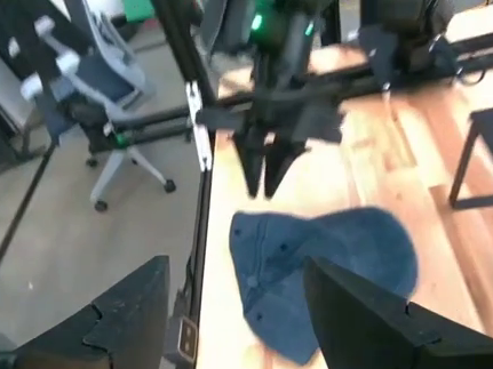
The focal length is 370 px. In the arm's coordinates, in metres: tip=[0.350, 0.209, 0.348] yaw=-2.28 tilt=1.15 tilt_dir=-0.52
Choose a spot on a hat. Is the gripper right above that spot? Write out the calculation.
Hat: pixel (351, 242)
Where the gripper would land: below the image
Gap right in the image ≈ 0.049 m
Gap up in the image ≈ 0.212 m
Image right, in the arm's axes = (cos(yaw), sin(yaw)) = (cos(-2.28), sin(-2.28)) = (-0.651, -0.759)
Image up, in the arm's axes = (-sin(yaw), cos(yaw)) = (0.759, -0.651)
Move = gap right × image right + gap up × image up = 0.049 × (-0.651, -0.759) + 0.212 × (0.759, -0.651) = (0.129, -0.175) m
New position = tip + move = (0.350, 0.209) + (0.129, -0.175) = (0.479, 0.034) m
Distance to move = √(0.129² + (-0.175)²) = 0.217 m
Lined up (within 0.02 m)? 0.217 ≥ 0.02, so no
